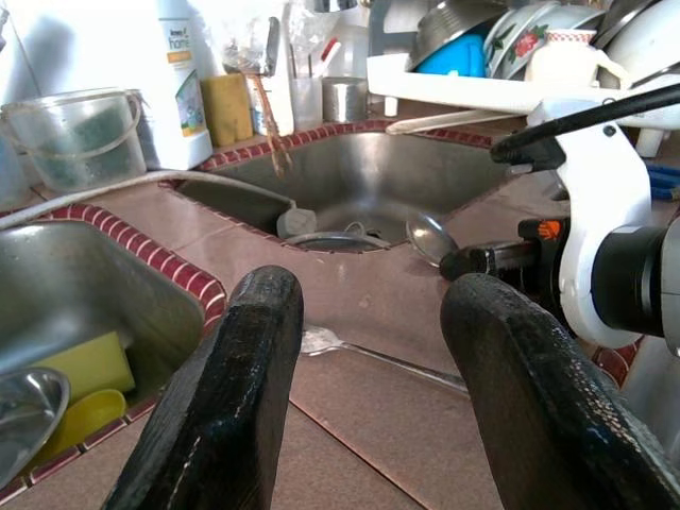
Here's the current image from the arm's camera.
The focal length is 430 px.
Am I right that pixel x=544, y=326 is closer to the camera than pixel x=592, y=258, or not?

yes

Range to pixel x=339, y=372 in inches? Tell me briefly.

It's roughly 9 inches from the lens.

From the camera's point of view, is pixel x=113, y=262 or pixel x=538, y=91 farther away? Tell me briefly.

Pixel x=538, y=91 lies farther out.

